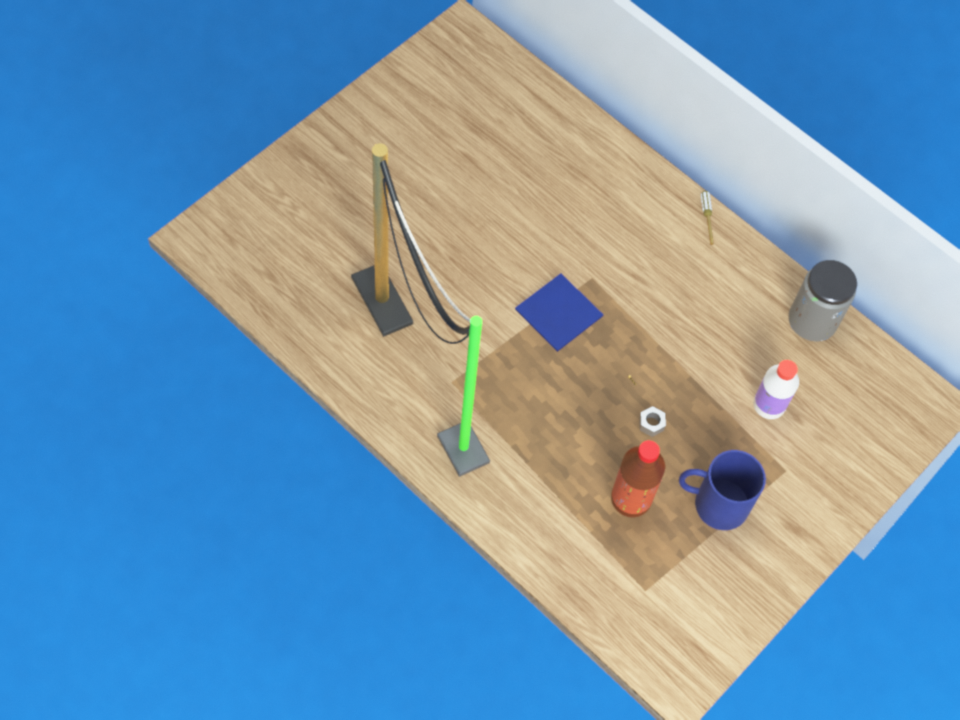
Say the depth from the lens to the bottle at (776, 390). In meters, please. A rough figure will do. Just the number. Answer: 2.3
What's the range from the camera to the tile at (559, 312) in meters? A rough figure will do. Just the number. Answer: 2.5
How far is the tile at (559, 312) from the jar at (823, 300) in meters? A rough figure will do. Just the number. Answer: 0.4
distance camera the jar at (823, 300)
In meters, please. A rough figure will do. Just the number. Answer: 2.4
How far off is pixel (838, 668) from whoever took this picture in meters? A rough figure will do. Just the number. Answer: 3.1
